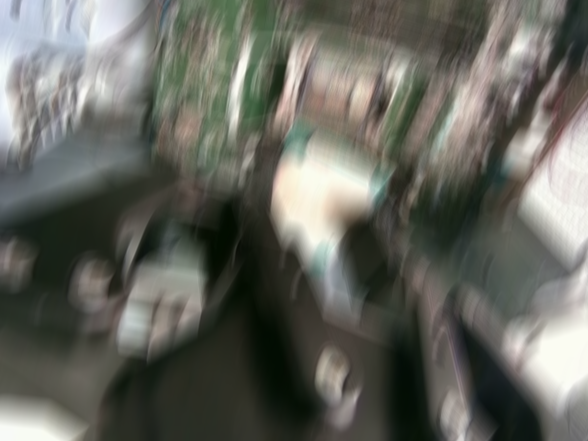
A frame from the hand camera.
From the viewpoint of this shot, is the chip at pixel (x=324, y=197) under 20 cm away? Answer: yes
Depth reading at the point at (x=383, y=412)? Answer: 6.9 cm
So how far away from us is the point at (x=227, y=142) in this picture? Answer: 31.5 cm
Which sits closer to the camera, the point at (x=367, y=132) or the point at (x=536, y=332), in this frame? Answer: the point at (x=536, y=332)
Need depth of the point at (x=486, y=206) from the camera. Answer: 31.7 cm
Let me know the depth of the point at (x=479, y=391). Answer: 9.6 cm
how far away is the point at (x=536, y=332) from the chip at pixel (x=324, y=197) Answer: 17.9 cm
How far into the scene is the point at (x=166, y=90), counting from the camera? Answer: 29.0 cm
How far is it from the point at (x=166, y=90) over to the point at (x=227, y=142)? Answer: 6.3 cm
